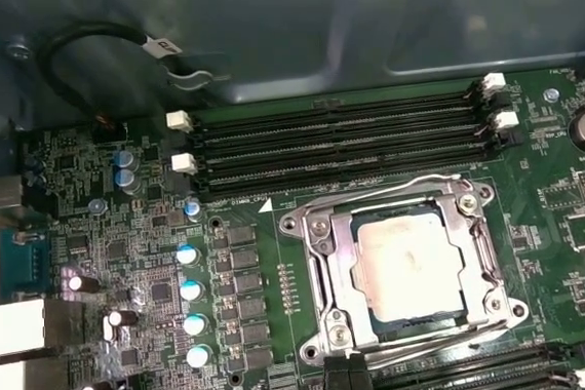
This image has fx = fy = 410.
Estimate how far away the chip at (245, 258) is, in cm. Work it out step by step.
True size ≈ 1.1 cm
Edges: (231, 260), (256, 258)
Size in pixels = √((256 − 231)² + (260 − 258)²) = 25 px
Distance from the camera = focal length × true size / size in pixels = 410 × 1.1 / 25 = 18.0 cm
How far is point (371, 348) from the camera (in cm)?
17.0
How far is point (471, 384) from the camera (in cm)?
17.0
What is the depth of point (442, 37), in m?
0.178
